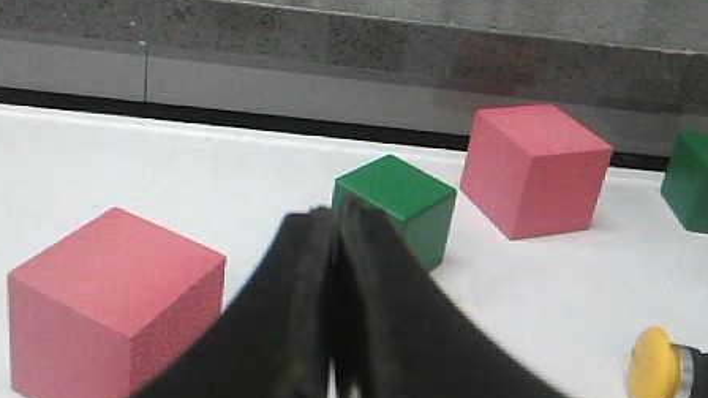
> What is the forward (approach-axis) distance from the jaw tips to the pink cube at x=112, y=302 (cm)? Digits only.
15.0
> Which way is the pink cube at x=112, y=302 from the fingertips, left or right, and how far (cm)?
8.0 to the left
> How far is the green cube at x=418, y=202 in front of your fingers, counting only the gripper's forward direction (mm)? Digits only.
259
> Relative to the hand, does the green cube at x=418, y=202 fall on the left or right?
right
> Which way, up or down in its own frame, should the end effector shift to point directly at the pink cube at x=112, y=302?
down
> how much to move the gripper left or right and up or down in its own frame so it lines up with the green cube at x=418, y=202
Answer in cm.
4.8 to the right, 12.7 down
